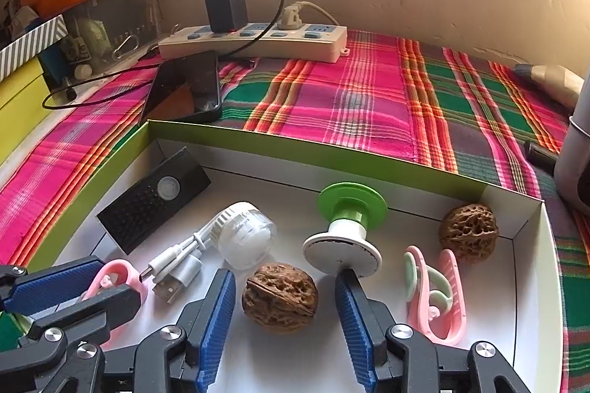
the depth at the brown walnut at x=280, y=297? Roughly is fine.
about 10 cm
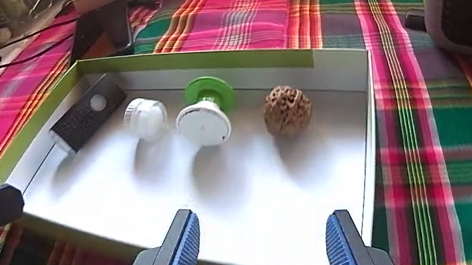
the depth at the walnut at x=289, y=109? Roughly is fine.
about 20 cm
